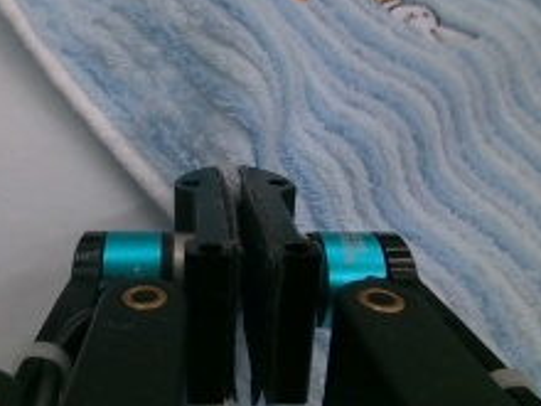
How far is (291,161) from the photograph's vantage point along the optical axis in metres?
0.133

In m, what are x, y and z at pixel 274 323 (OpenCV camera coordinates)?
(0.000, 0.018, 0.081)

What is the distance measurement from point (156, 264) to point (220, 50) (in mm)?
79

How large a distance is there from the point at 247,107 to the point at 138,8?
1.71 inches

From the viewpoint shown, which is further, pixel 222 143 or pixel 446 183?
pixel 446 183

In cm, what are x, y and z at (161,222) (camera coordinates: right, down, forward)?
(-2.2, 0.4, 10.3)

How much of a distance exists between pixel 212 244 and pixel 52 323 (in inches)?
0.99

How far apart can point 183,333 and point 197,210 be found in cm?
2.8

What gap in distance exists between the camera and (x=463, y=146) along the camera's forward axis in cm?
17.1

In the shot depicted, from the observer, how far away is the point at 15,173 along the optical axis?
0.113 metres

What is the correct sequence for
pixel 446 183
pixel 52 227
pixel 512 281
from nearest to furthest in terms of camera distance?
pixel 52 227 < pixel 512 281 < pixel 446 183

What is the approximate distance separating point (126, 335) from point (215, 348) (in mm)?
21

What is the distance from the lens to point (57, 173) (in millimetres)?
117

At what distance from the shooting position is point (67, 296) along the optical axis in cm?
7.3

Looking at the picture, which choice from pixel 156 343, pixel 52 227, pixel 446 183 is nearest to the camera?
pixel 156 343

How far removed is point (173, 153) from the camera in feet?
0.378

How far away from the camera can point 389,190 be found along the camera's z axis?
0.464ft

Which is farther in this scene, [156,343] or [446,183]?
[446,183]

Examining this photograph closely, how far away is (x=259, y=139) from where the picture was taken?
130 millimetres

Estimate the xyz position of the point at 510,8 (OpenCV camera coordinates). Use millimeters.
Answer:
(89, -74, 218)

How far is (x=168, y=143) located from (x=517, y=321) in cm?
8.4

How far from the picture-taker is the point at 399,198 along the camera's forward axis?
0.141 metres
